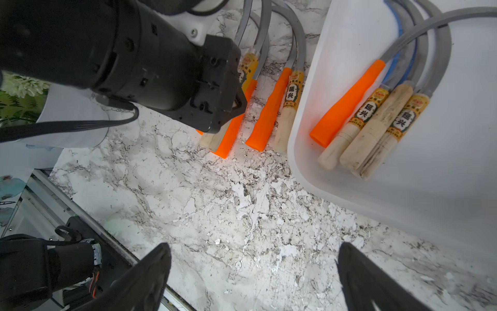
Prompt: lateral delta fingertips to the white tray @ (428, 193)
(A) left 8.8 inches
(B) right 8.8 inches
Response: (B)

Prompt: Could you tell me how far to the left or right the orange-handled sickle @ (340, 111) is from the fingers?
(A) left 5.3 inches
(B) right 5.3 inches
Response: (B)

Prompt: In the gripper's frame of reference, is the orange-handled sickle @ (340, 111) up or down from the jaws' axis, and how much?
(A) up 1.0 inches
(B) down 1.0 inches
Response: (A)

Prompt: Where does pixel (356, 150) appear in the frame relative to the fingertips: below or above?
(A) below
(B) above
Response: (B)

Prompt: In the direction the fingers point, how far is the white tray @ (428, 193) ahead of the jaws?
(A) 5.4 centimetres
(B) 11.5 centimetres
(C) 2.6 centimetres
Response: (B)

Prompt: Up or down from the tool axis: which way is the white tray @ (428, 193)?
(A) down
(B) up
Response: (A)

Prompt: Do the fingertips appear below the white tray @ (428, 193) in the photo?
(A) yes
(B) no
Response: (A)

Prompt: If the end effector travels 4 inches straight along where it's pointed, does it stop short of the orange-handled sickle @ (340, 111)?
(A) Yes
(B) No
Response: (A)

